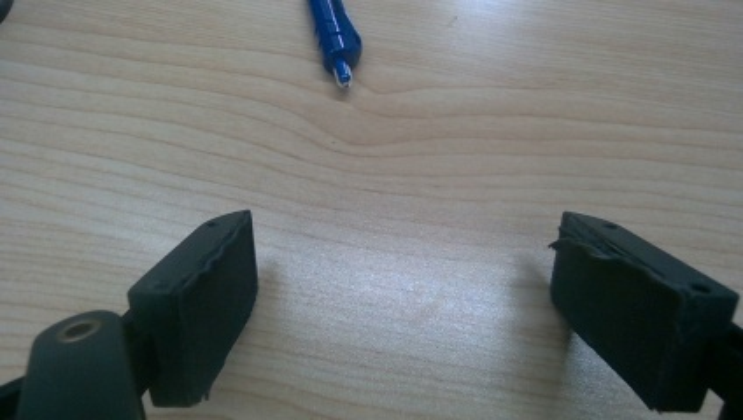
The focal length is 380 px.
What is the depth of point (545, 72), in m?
0.14
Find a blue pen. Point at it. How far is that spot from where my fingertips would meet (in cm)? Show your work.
Where the fingertips would meet: at (401, 231), depth ≈ 11.2 cm
Blue pen: at (339, 39), depth ≈ 14.0 cm
Ahead = object depth - fingertip depth = 14.0 - 11.2 = 2.8 cm
Right of the fingertips ≈ -2.0 cm
Down from the fingertips ≈ -6.9 cm
Total distance = √(ahead² + right² + down²) = √(2.8² + (-2.0)² + (-6.9)²) = 7.7 cm
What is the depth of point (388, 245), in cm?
11.0
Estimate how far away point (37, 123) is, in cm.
13.1
